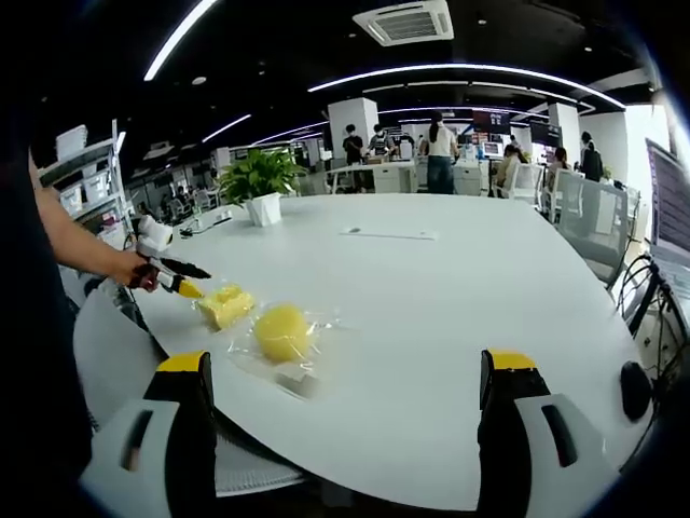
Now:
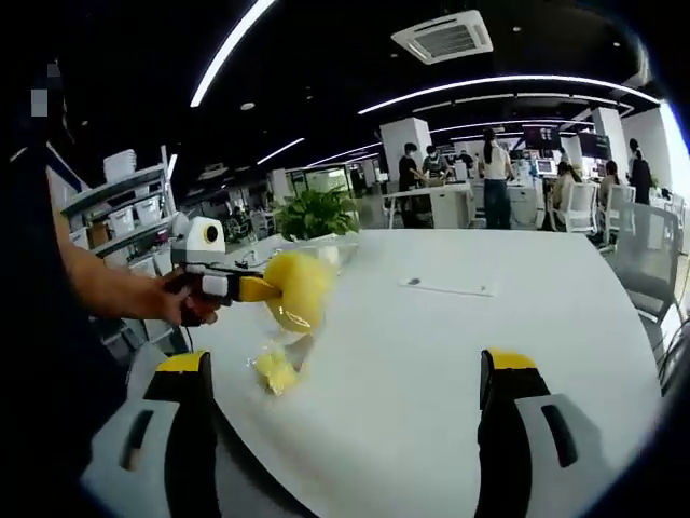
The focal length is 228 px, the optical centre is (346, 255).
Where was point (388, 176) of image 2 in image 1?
[332, 154]
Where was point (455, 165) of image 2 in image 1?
[401, 145]
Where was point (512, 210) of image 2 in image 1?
[455, 187]
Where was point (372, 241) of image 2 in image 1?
[314, 201]
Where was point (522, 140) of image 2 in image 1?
[471, 126]
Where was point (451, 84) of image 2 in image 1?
[405, 67]
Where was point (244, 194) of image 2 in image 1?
[187, 175]
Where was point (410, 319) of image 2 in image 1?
[351, 257]
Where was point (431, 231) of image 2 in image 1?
[373, 195]
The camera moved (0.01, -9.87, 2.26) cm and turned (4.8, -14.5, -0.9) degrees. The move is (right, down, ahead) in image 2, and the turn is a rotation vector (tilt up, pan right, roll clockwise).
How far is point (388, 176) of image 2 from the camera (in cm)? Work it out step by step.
In image 1: (332, 154)
Lens distortion: too large to triangulate
Estimated depth ≈ 548.8 cm
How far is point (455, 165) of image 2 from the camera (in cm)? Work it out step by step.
In image 1: (401, 145)
Lens distortion: too large to triangulate
Estimated depth ≈ 441.1 cm
